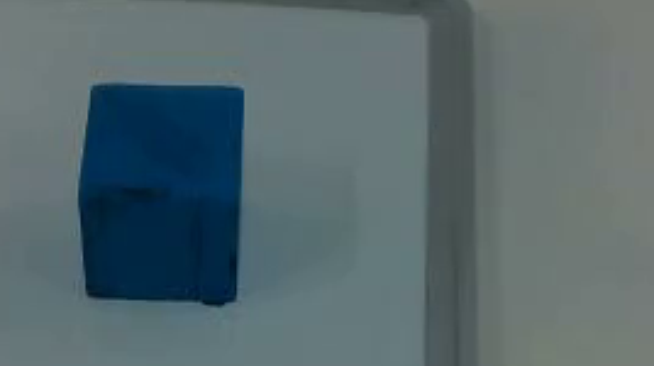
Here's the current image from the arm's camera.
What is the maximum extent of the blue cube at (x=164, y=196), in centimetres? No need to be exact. 7 centimetres.
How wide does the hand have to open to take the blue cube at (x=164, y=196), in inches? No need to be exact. 2 inches.
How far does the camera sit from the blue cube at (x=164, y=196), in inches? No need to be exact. 18 inches.
